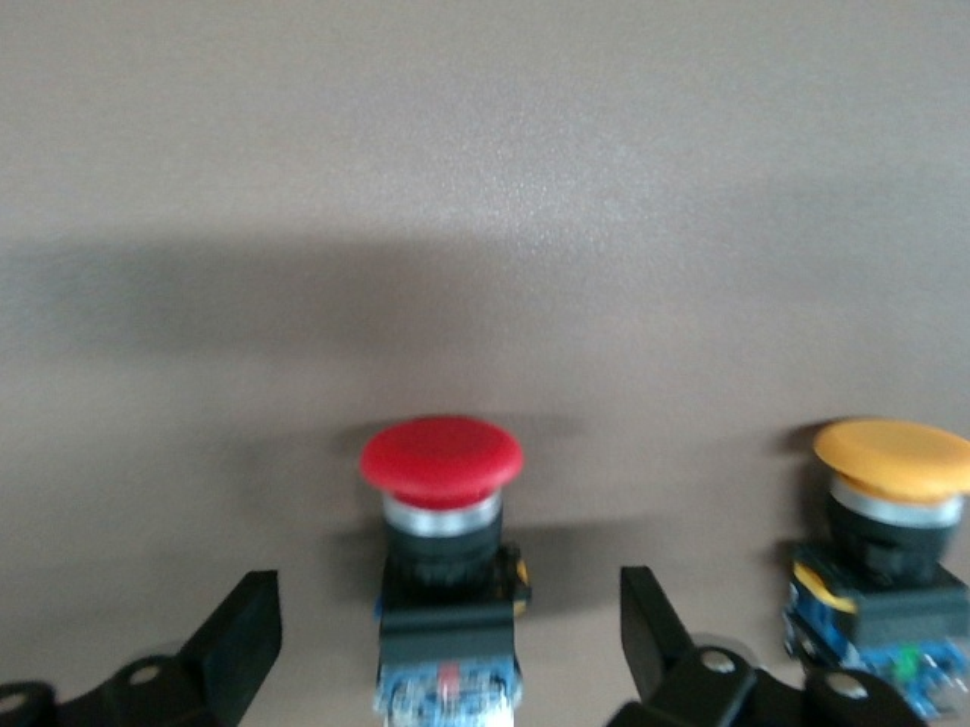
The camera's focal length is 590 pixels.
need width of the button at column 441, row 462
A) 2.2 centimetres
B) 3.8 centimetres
B
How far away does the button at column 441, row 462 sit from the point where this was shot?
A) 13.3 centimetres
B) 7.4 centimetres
A
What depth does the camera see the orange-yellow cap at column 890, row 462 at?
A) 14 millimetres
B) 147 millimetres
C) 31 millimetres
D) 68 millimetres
B
